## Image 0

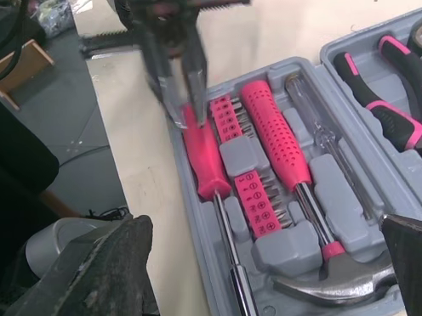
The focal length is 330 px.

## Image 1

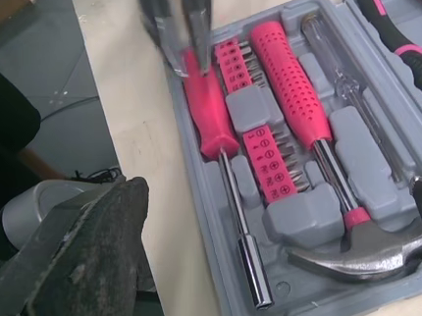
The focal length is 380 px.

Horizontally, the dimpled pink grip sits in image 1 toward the right.
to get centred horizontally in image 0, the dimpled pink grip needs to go left.
